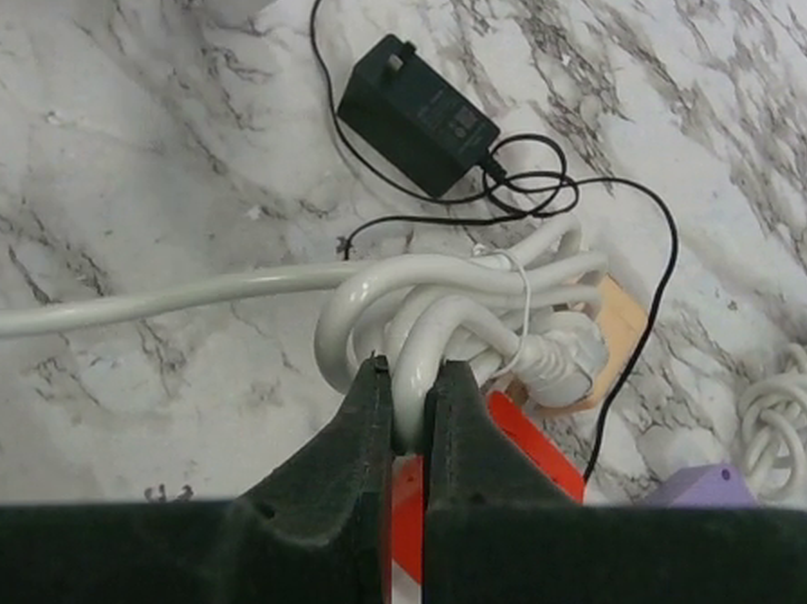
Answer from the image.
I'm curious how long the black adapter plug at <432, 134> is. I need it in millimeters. 73
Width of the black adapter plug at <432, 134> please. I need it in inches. 2
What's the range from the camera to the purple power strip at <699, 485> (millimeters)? 356
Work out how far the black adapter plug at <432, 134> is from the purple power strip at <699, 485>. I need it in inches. 9
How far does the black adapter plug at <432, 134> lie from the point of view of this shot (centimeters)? 34
